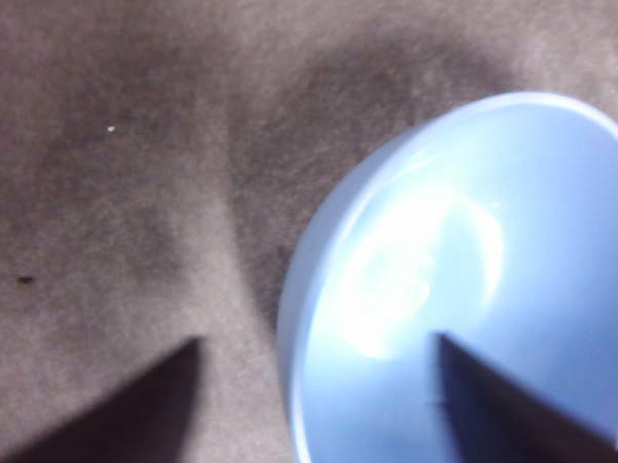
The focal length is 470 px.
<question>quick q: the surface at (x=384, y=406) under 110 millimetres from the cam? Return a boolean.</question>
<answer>False</answer>
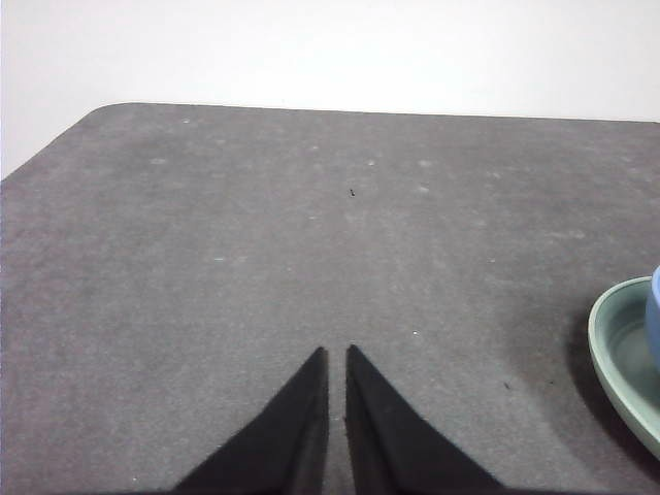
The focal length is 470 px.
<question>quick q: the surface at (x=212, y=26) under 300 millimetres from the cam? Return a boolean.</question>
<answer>False</answer>
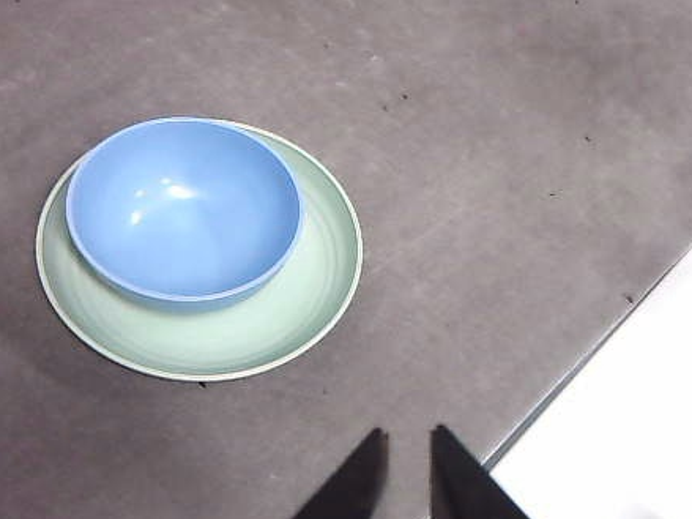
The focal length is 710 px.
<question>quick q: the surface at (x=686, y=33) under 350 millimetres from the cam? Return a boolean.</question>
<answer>False</answer>
